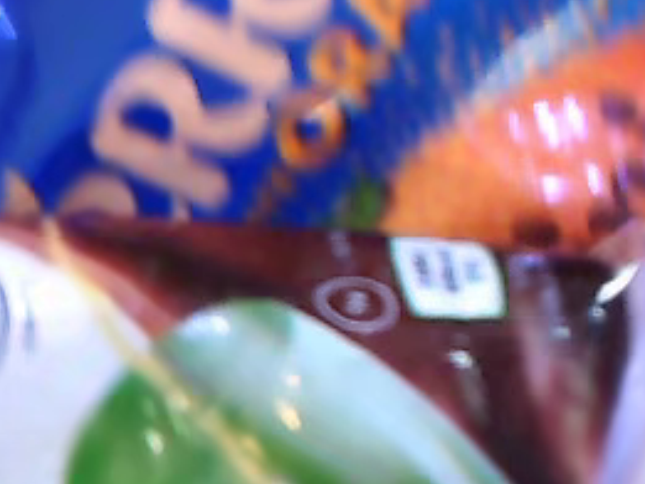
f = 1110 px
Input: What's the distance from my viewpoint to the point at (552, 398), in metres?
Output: 0.110 metres
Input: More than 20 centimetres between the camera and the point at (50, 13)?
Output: no
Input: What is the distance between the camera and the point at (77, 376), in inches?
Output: 3.9 inches
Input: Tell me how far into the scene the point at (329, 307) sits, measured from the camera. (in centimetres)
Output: 10.4 centimetres
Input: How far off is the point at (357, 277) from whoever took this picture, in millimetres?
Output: 106 millimetres
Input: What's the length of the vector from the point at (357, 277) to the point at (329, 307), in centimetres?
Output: 0.4 centimetres
